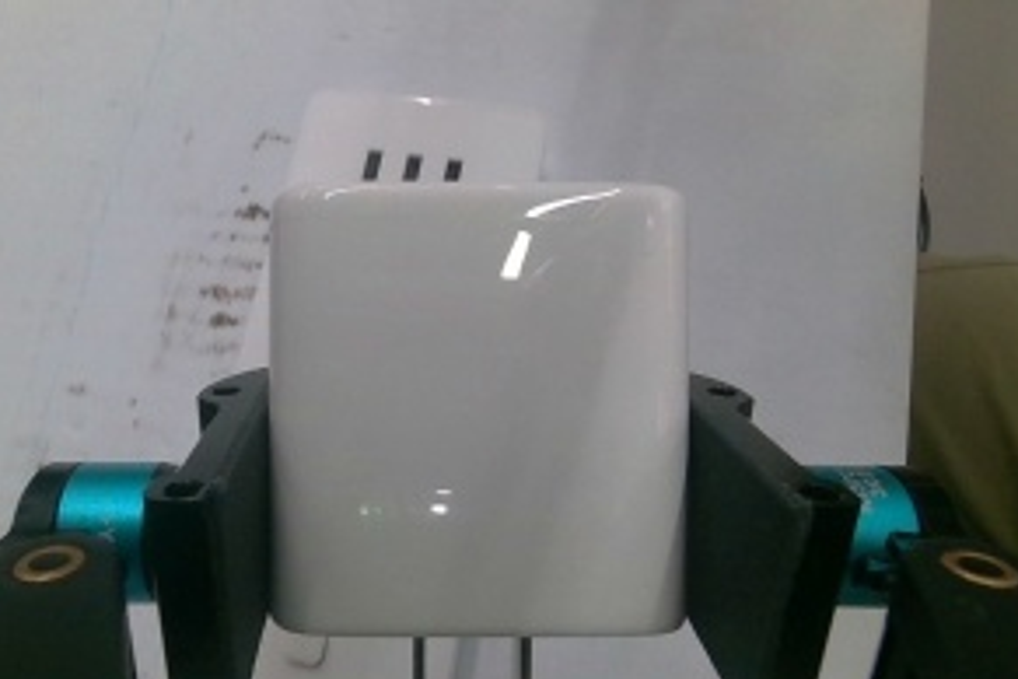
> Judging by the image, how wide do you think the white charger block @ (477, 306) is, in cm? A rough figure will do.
Around 5 centimeters across.
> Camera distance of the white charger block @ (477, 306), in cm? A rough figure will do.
Approximately 9 centimeters.
